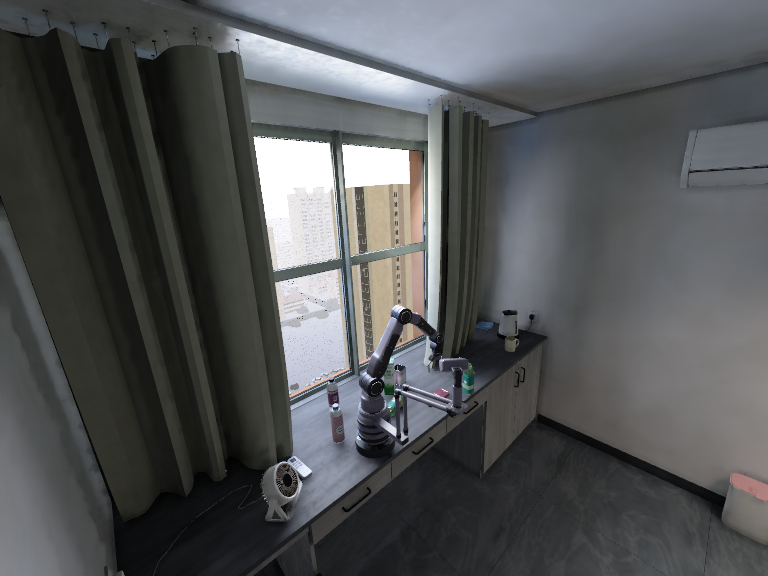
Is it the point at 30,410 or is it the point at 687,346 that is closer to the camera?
the point at 30,410

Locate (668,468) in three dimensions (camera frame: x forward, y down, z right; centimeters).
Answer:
(224.8, 127.9, 201.7)

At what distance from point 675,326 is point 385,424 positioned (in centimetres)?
200.4

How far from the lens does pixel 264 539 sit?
1174 mm

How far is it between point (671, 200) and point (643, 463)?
188.7cm

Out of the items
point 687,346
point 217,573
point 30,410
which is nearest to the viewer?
point 30,410

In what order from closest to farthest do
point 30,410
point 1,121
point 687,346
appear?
point 30,410, point 1,121, point 687,346

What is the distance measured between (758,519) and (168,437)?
3153mm

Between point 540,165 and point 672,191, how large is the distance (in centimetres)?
82.9

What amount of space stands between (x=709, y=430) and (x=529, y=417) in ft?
3.72

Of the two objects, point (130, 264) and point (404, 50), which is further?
point (404, 50)

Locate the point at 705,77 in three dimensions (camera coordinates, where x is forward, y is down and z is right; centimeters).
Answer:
(172.6, -114.6, 175.0)

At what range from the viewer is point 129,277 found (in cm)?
105.4

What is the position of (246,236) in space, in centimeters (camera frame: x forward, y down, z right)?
(120.8, -19.6, -52.4)

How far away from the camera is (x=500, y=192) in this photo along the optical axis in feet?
8.90

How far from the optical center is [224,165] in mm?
1081

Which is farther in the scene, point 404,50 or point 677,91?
point 677,91

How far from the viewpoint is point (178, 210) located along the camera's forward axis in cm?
120.6

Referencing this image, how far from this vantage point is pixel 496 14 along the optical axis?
3.387 feet

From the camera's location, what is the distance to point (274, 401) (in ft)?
4.67

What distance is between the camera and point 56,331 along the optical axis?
3.260 feet

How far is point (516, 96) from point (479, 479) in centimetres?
262.8

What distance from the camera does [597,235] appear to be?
7.406 feet
